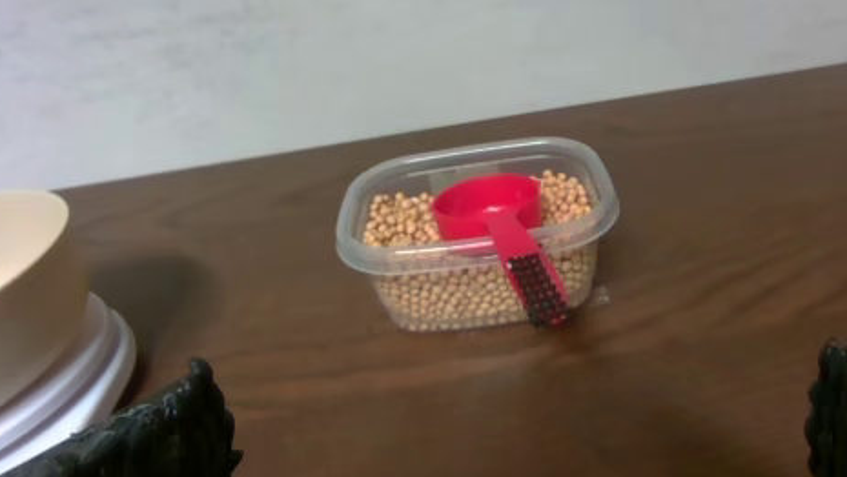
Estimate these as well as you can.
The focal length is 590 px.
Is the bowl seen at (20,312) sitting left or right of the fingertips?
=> left
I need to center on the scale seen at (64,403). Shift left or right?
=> left
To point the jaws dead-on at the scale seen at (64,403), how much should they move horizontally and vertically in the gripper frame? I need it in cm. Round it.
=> left 23; down 15
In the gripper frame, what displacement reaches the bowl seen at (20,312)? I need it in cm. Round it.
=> left 23; down 9; forward 15
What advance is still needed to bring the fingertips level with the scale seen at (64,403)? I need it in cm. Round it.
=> 16
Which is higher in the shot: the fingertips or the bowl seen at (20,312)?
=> the bowl seen at (20,312)
